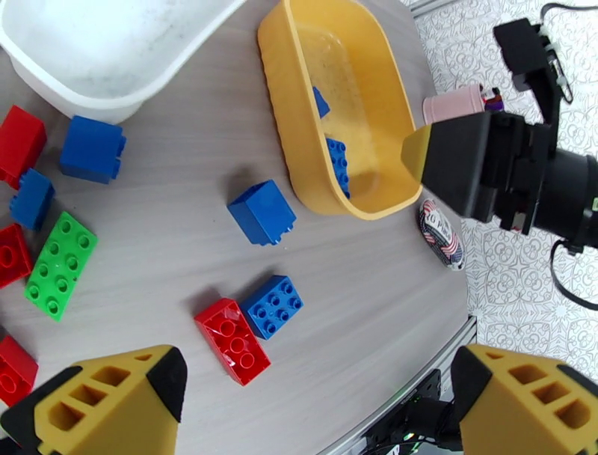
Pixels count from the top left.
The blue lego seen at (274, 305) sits 0.241 metres from the camera.
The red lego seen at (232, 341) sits 0.216 metres from the camera.
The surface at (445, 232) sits 0.432 metres from the camera.
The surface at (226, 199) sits 0.249 metres from the camera.
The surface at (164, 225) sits 0.211 metres from the camera.
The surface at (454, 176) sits 0.162 metres from the camera.
